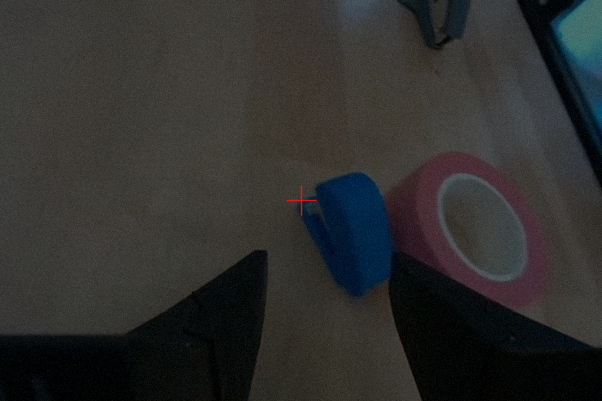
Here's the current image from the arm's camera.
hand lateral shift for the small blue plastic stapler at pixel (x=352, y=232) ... Right: 0.8 cm.
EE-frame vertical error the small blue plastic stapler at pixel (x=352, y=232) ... Up: 1.0 cm.
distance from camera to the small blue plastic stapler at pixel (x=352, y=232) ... 10.9 cm.
